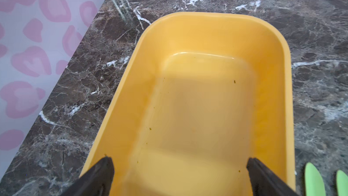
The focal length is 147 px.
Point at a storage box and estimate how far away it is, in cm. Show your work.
Position in the image: (286, 87)
Edges: (106, 113), (292, 113)
Span in the image = 292 − 106 = 186 px
Physical span ≈ 16.7 cm
Distance = focal length × physical span ÷ span in the image = 147 × 16.7 ÷ 186 = 13.2 cm
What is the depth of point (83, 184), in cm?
7.1
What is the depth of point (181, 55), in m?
0.24
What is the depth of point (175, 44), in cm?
22.9
